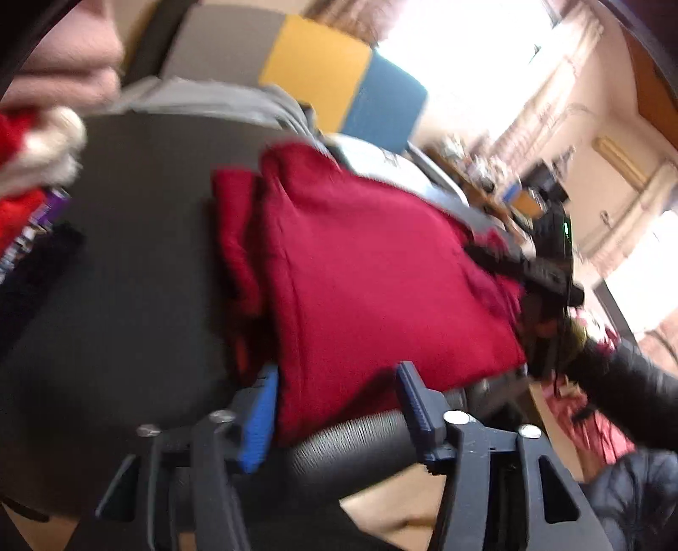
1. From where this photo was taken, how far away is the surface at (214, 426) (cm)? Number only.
7.2
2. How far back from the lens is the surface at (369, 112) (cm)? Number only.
90.8
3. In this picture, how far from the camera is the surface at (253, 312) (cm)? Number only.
13.3
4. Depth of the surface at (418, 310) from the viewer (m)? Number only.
0.173
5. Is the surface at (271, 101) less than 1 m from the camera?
yes
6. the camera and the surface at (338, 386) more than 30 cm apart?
no
